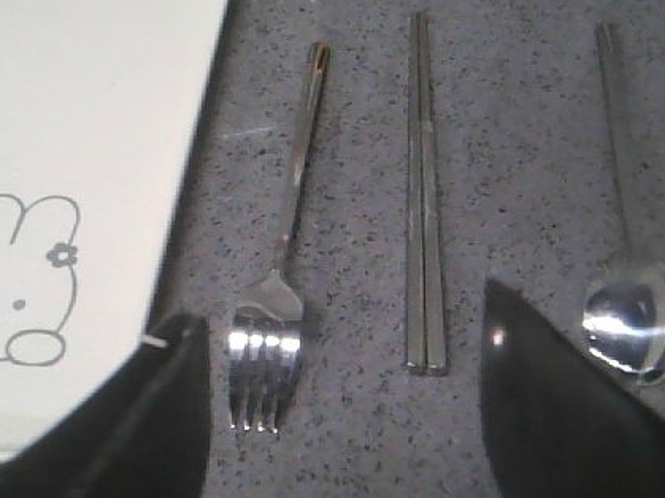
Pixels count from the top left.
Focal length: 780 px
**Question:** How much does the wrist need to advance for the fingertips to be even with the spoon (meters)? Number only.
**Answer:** 0.148

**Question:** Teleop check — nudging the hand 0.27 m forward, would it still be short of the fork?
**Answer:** No.

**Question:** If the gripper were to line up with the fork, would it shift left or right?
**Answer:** left

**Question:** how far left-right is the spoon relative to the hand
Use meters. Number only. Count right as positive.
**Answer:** 0.104

